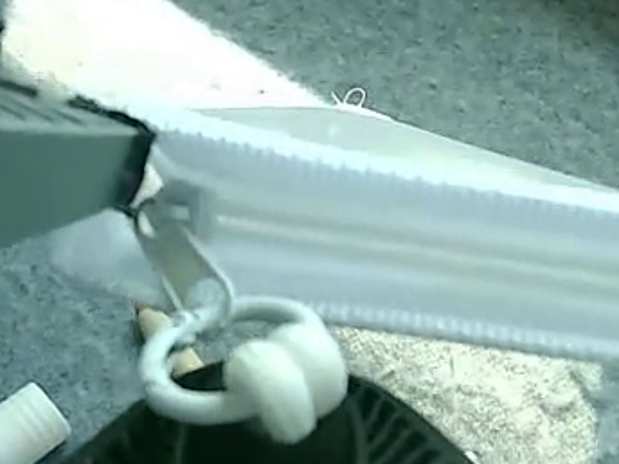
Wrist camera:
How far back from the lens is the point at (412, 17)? 37.7 cm.
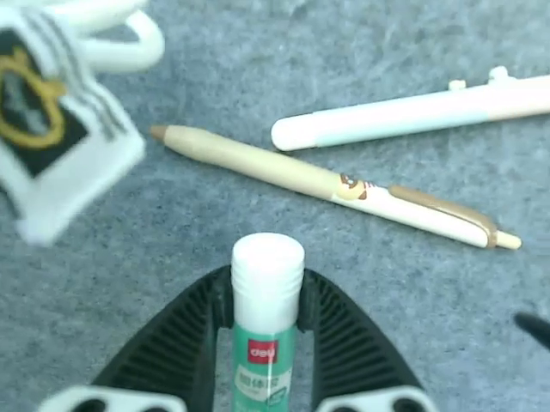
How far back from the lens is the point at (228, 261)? 16.1 cm.
